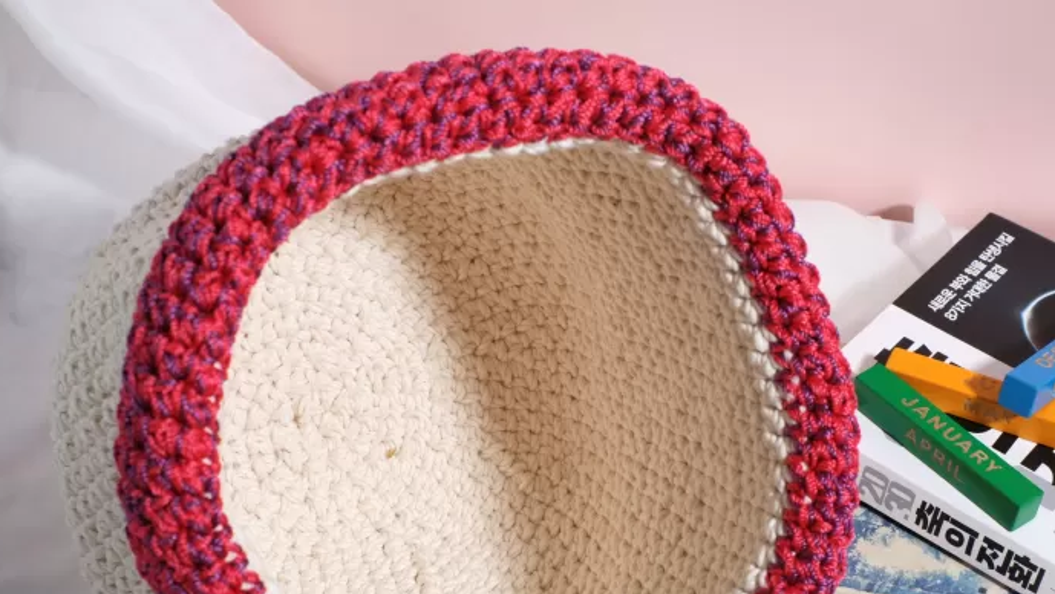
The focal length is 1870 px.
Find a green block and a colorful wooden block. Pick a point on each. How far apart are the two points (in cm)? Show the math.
Green block: pixel (947, 447), depth ≈ 78.6 cm
Colorful wooden block: pixel (989, 412), depth ≈ 80.7 cm
Gap in the image plane ≈ 2.8 cm
Depth gap = 80.7 − 78.6 = 2.1 cm
Straight-line distance = √(gap in the image plane² + depth gap²) = √(2.8² + 2.1²) = 3.5 cm
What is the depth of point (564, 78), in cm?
63.9
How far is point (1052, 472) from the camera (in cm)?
79.3
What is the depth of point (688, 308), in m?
0.720
